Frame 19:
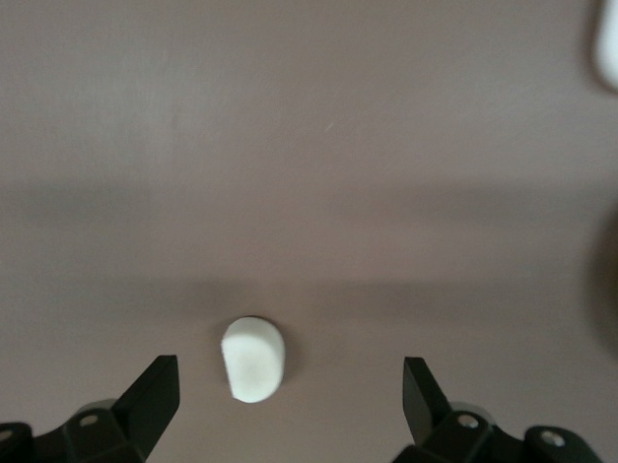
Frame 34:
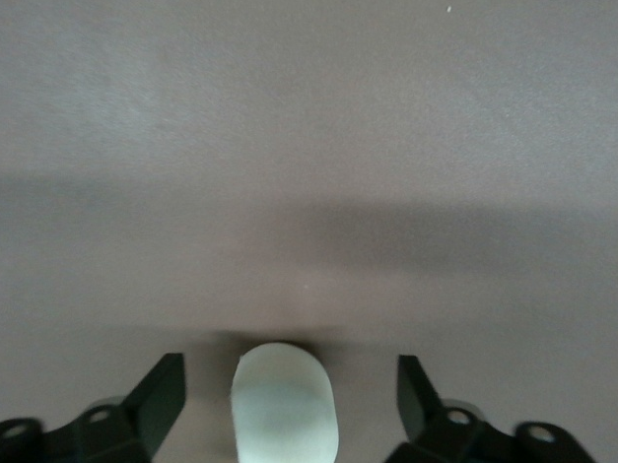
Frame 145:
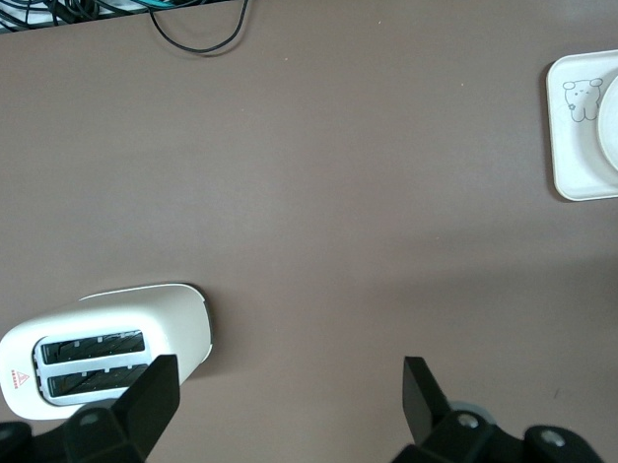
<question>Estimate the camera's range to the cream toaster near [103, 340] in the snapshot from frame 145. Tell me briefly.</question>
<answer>It's 0.504 meters away.</answer>
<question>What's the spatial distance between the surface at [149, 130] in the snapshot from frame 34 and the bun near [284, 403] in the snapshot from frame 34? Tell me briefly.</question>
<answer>Best guess: 0.130 meters.</answer>
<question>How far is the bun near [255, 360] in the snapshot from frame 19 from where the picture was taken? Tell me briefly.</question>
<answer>Somewhere near 0.300 meters.</answer>
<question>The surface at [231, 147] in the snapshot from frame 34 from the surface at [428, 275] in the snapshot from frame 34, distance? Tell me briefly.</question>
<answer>About 0.109 meters, straight-line.</answer>
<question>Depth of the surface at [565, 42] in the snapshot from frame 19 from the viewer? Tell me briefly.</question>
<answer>Roughly 0.272 meters.</answer>
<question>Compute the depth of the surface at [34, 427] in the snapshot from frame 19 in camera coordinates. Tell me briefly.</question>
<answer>Roughly 0.356 meters.</answer>
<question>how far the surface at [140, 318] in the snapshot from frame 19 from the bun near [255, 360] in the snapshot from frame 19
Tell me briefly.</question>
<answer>Looks like 0.110 meters.</answer>
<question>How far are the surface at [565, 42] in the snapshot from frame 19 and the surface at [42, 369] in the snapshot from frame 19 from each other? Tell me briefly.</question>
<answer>It's about 0.503 meters.</answer>
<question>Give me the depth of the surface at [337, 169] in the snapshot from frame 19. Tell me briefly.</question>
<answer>I'd say 0.297 meters.</answer>
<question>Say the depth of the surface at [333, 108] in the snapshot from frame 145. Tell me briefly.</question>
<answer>That's 0.598 meters.</answer>
